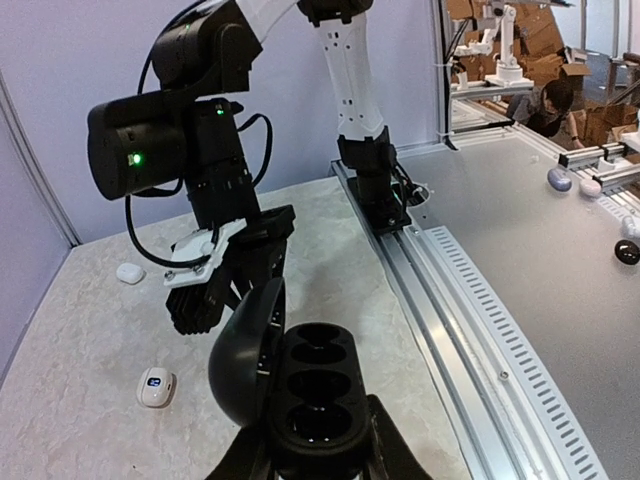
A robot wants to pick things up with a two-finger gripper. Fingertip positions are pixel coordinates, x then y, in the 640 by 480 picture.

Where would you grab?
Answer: [[132, 389], [187, 384]]

